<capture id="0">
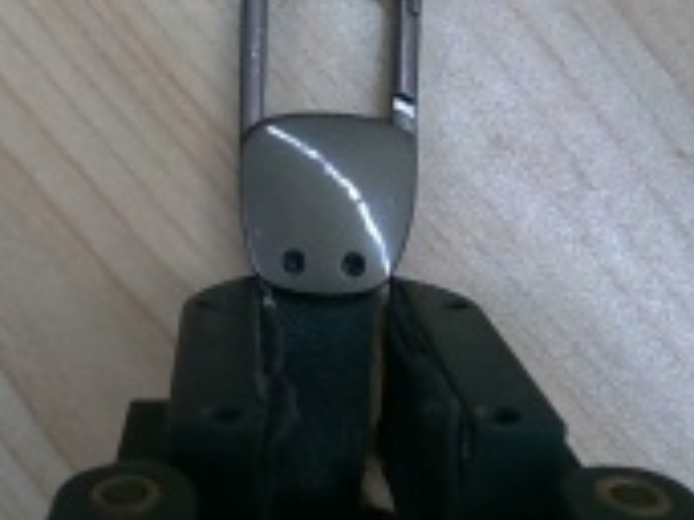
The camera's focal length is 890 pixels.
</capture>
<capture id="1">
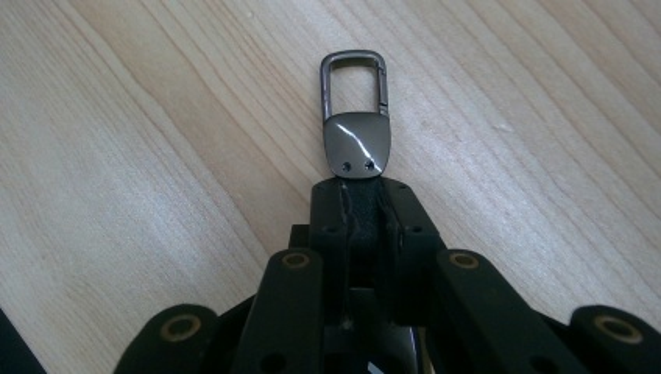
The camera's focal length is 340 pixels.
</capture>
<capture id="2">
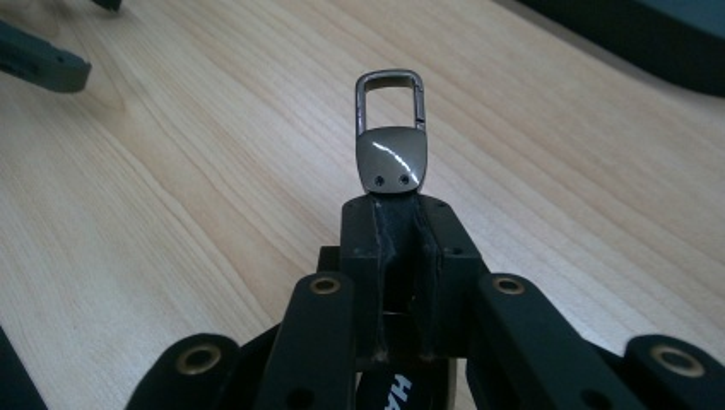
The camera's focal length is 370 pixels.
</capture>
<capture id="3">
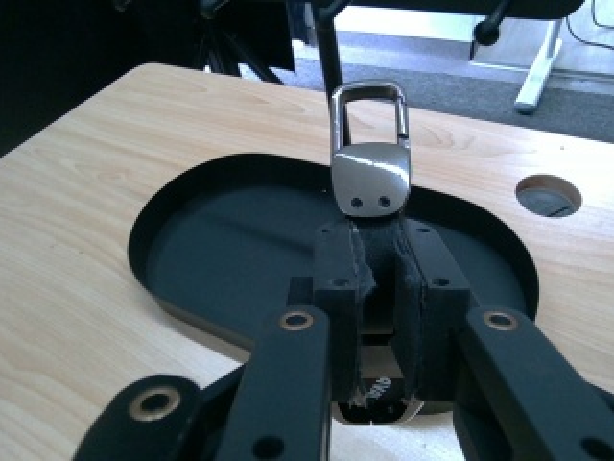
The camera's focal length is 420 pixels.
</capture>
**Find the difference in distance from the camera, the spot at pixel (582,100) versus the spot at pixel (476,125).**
98.8 cm

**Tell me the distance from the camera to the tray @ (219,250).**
34.1 cm

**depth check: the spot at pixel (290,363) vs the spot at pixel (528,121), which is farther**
the spot at pixel (528,121)

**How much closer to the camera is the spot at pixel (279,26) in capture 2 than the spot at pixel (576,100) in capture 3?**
117.5 cm

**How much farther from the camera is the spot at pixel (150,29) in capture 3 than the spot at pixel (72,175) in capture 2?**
110.6 cm

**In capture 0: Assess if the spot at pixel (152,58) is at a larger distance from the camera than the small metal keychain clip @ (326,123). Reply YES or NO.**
YES

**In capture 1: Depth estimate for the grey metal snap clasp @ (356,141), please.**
8.6 cm

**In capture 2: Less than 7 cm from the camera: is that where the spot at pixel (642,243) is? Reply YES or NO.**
NO

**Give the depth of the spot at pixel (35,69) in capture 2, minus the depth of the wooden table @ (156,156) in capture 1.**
5.3 cm

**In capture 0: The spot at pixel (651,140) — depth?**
11.5 cm

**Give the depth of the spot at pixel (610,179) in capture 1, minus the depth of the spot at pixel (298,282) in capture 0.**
2.0 cm

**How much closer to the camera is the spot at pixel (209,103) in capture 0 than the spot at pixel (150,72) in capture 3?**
46.9 cm

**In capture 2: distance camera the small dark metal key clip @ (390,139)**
9.4 cm

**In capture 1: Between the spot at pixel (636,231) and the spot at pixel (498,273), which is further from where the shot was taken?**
the spot at pixel (636,231)

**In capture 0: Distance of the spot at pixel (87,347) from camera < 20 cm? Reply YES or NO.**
YES

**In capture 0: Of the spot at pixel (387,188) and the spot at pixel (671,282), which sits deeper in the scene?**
the spot at pixel (671,282)

